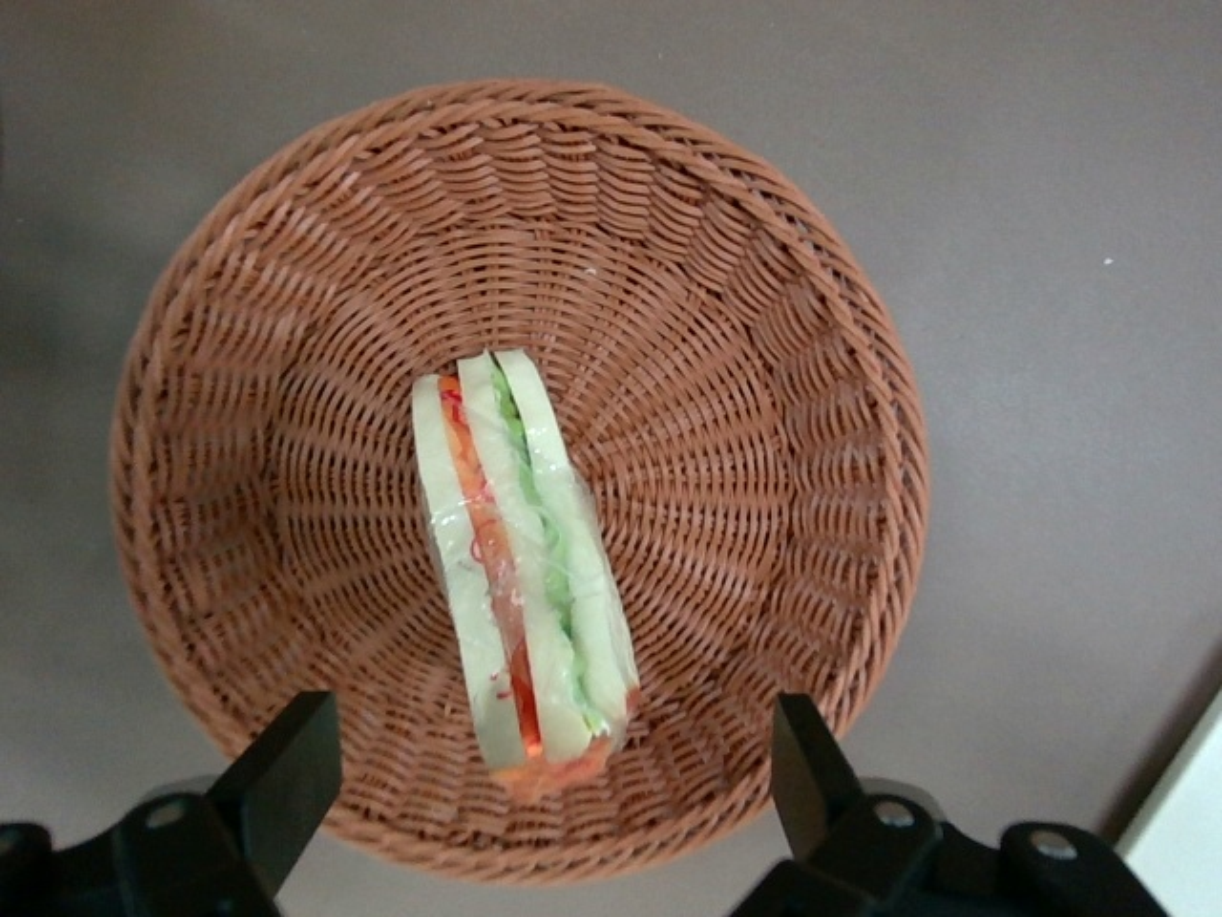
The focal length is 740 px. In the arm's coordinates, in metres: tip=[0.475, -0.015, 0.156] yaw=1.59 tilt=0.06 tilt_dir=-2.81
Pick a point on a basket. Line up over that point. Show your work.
Basket: at (764, 383)
Where the gripper would land: (577, 625)
Offset right in the picture ≈ 0.071 m
Offset up in the picture ≈ 0.071 m
Picture right, in the arm's axes = (cos(yaw), sin(yaw)) = (cos(1.59), sin(1.59)) = (-0.019, 1.000)
Picture up, in the arm's axes = (-sin(yaw), cos(yaw)) = (-1.000, -0.019)
Move = offset right × picture right + offset up × picture up = 0.071 × (-0.019, 1.000) + 0.071 × (-1.000, -0.019) = (-0.072, 0.070) m
Target = tip + move = (0.475, -0.015) + (-0.072, 0.070) = (0.403, 0.055) m
Length of the move = √((-0.072)² + 0.070²) = 0.100 m
Lined up before the move (within 0.02 m)? 0.100 ≥ 0.02, so no
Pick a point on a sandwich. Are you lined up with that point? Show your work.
Sandwich: at (522, 566)
Where the gripper would land: (577, 625)
Offset right in the picture ≈ -0.018 m
Offset up in the picture ≈ 0.015 m
Picture right, in the arm's axes = (cos(yaw), sin(yaw)) = (cos(1.59), sin(1.59)) = (-0.019, 1.000)
Picture up, in the arm's axes = (-sin(yaw), cos(yaw)) = (-1.000, -0.019)
Move = offset right × picture right + offset up × picture up = -0.018 × (-0.019, 1.000) + 0.015 × (-1.000, -0.019) = (-0.015, -0.018) m
Target = tip + move = (0.475, -0.015) + (-0.015, -0.018) = (0.460, -0.033) m
Length of the move = √((-0.015)² + (-0.018)²) = 0.023 m
Lined up (within 0.02 m)? 0.023 ≥ 0.02, so no
